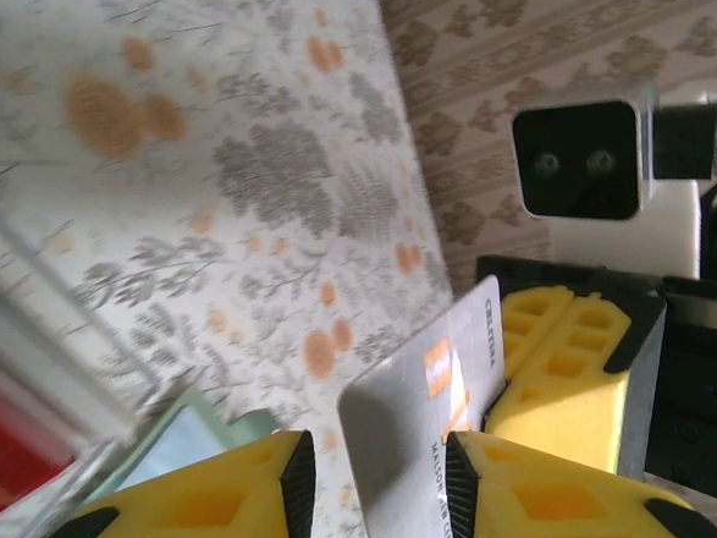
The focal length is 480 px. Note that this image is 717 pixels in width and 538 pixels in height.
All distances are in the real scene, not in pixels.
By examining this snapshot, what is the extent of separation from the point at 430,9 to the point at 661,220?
0.665 meters

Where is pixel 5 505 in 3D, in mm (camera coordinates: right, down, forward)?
(-104, 70, 141)

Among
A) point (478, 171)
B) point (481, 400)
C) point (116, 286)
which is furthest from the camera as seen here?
point (478, 171)

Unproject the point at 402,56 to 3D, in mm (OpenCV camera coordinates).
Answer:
(69, -330, 744)

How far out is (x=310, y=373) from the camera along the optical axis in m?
0.369

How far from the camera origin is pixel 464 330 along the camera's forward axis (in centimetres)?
10.3

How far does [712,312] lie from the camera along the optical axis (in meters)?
0.151

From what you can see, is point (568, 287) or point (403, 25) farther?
point (403, 25)

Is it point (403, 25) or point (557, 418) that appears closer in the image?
point (557, 418)

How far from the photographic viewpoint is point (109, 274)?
0.245m

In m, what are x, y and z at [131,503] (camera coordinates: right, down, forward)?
(-0.031, 0.032, 0.064)

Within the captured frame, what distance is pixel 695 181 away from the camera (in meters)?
0.150

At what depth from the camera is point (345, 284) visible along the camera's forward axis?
17.34 inches

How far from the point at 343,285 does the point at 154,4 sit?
0.254m

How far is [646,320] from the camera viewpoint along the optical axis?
0.132 m

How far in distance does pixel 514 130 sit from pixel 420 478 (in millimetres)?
122

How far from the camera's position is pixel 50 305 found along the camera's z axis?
0.217 meters

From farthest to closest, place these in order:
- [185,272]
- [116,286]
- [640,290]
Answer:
[185,272] > [116,286] > [640,290]

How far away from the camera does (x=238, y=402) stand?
300 millimetres

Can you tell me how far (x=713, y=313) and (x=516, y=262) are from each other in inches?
2.63

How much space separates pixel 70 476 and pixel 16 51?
0.198 m

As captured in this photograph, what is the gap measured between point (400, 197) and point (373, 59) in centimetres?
18.5
